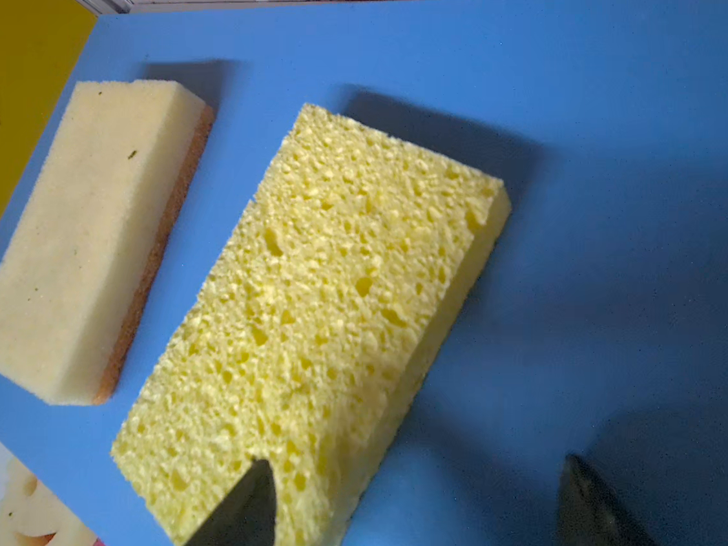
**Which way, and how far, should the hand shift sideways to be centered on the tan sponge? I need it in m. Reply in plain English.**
To line the gripper up with the tan sponge, it needs to move 0.122 m left.

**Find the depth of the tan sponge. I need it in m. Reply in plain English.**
From the lens, the tan sponge is about 0.163 m away.

